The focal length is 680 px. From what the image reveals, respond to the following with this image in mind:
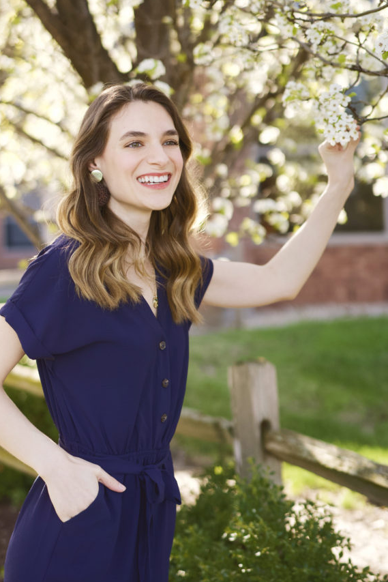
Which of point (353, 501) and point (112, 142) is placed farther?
point (353, 501)

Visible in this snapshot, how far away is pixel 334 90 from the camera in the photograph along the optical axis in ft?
6.65

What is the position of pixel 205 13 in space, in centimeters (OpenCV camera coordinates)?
(6, -134, 323)

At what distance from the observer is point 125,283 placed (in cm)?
190

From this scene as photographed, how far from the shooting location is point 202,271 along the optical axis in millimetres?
2273

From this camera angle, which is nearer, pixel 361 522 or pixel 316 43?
pixel 316 43

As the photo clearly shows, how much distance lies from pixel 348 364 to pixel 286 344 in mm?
1022

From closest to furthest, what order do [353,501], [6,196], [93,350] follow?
[93,350]
[6,196]
[353,501]

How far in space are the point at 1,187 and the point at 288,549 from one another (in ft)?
8.11

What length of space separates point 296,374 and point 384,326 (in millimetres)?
2122

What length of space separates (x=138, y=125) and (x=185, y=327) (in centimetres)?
64

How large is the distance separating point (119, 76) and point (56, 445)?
1.95 m

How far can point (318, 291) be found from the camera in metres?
10.6

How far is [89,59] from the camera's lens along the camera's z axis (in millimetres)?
3015

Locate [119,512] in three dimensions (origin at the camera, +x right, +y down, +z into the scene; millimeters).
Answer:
(-202, 601, 1851)

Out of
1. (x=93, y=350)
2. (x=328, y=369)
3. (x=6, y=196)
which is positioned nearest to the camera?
(x=93, y=350)

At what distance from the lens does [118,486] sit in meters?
1.84

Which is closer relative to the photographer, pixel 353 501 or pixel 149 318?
pixel 149 318

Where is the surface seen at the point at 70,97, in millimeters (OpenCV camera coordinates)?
(-840, -1318, 4555)

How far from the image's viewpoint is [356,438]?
5.79 metres

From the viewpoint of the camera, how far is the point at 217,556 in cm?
256

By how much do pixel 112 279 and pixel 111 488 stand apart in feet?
1.86

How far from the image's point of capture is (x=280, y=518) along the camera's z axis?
251 cm
